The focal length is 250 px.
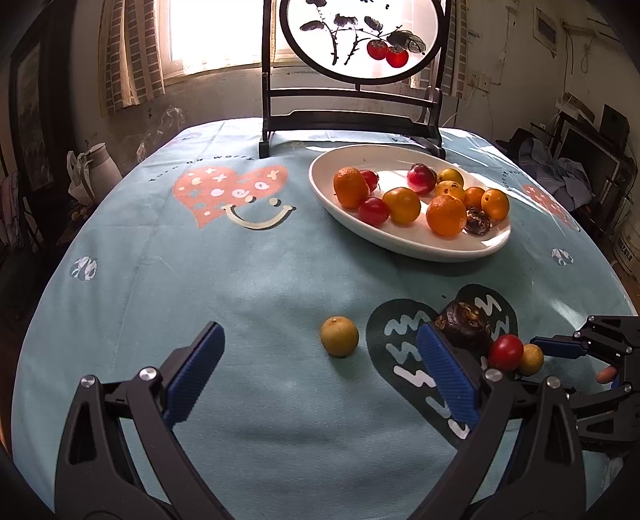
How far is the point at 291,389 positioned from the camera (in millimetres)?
136

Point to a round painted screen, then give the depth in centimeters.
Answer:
(355, 52), 33.5 centimeters

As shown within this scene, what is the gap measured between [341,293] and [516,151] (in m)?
1.247

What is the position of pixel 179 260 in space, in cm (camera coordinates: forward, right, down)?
(20.0, -13.0, 0.6)

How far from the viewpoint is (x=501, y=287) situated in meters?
0.197

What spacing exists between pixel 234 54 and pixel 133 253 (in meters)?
0.977

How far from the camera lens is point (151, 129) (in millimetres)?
811

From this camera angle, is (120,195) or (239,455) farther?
(120,195)

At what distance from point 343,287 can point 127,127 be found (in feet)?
4.269

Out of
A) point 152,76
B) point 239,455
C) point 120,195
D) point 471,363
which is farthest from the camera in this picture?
point 152,76

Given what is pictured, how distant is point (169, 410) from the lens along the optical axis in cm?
5.5

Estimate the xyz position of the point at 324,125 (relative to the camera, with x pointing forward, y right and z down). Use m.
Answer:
(0.427, 0.008, -0.247)

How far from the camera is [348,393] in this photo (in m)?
0.136

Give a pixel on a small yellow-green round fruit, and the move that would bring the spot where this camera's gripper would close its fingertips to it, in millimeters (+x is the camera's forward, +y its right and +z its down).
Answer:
[339,336], offset (16, 12, 16)

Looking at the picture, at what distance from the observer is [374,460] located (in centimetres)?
10.3

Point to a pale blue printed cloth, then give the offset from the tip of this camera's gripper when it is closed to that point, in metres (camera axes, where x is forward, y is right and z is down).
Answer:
[168, 303], offset (0.038, -0.122, 0.006)

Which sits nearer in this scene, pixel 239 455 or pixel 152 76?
pixel 239 455

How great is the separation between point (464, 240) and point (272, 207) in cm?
21.8

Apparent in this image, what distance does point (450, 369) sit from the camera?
76mm

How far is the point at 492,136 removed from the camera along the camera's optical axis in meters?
1.004
